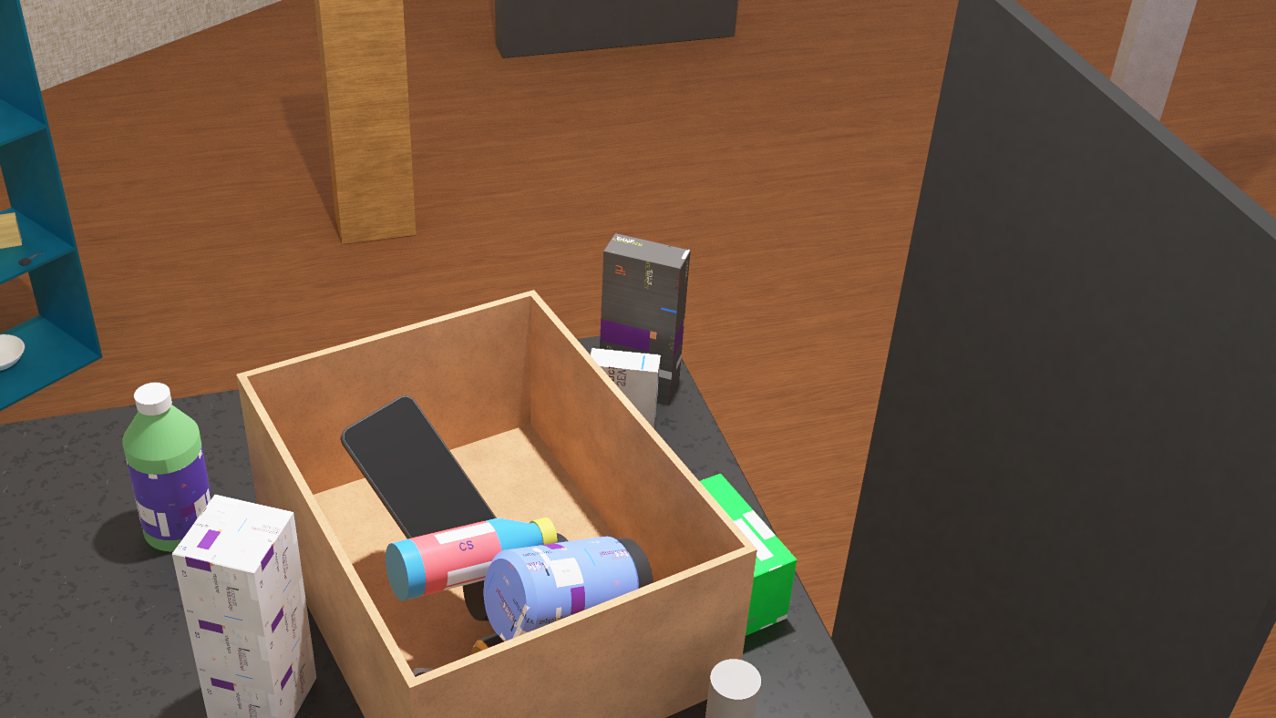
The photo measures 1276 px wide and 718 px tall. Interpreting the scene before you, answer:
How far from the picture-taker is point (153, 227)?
3.177 metres

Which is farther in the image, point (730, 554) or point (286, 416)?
point (286, 416)

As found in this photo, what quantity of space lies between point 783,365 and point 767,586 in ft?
5.411

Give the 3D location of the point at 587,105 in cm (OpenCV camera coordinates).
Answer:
(-13.2, -66.5, 372.5)

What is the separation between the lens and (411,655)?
125.3cm

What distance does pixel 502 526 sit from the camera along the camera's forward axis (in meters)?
1.198

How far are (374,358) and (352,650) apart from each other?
0.300 m

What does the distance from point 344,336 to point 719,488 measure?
1.714 m

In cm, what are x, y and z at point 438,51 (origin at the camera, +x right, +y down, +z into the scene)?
(-55.0, -84.9, 392.7)

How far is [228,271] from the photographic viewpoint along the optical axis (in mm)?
3056

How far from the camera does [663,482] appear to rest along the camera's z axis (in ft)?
4.105

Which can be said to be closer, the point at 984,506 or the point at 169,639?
the point at 169,639

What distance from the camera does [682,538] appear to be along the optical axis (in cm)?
124.8

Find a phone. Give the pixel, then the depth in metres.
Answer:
(413, 470), 1.236 metres

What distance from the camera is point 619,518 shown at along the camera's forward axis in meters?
1.363

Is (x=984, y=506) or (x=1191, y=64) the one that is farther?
(x=1191, y=64)

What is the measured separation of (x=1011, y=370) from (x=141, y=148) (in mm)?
2551

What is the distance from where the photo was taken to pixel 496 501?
1411 mm
